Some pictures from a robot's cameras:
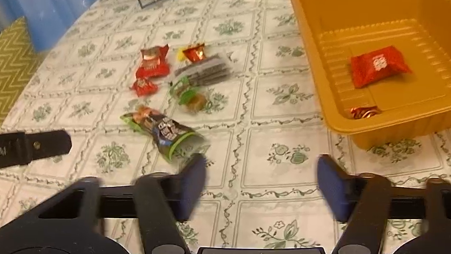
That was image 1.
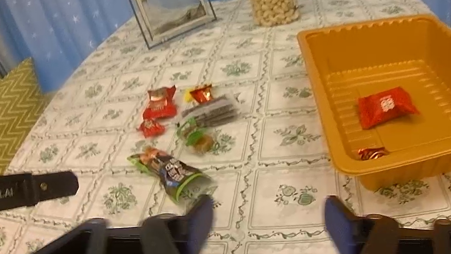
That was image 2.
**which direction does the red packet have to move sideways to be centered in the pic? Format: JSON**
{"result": "left"}

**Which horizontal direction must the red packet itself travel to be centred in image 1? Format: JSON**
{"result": "left"}

